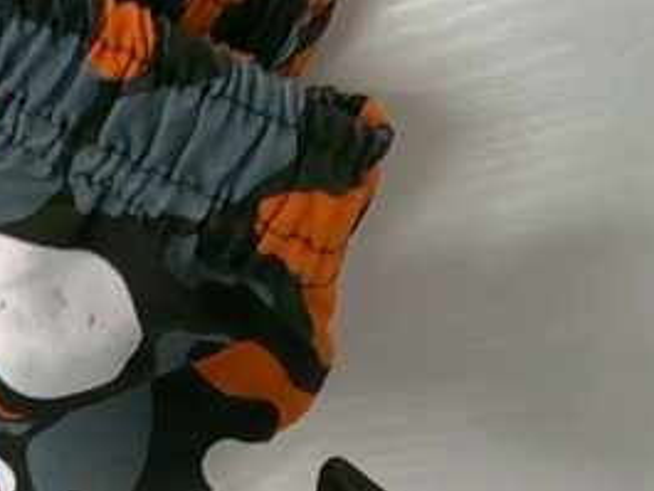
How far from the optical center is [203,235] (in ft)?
0.463

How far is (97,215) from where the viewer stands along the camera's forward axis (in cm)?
13.9

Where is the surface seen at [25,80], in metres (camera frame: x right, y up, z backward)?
(-0.041, 0.023, -0.131)

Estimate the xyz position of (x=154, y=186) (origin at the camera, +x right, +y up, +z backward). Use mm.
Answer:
(-25, 8, -137)

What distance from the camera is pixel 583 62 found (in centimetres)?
17.3

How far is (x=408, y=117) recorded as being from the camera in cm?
18.1

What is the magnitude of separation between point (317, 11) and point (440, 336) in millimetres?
70

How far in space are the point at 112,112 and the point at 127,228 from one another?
1.7 centimetres

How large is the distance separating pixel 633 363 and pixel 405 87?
0.068 m

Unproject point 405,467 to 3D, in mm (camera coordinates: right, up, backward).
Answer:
(17, -48, -210)

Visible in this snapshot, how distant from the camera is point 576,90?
0.174m

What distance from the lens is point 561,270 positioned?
0.187 metres

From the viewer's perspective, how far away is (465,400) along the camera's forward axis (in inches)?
7.93

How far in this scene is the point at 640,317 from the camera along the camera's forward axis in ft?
0.615

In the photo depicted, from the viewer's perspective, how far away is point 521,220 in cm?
18.5
